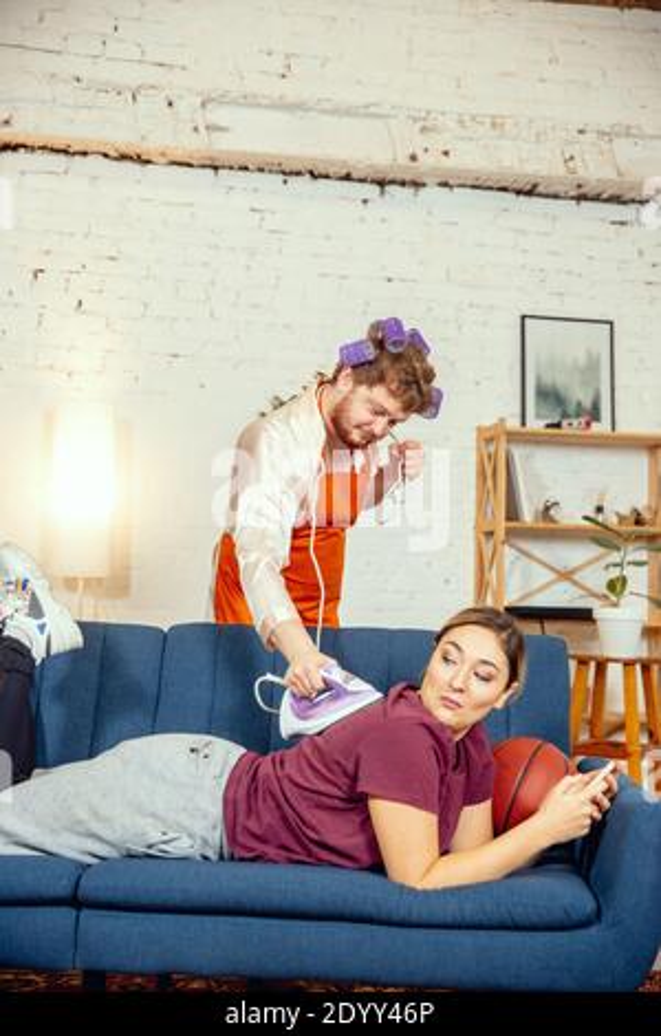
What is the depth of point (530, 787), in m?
2.125
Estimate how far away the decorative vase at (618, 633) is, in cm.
421.1
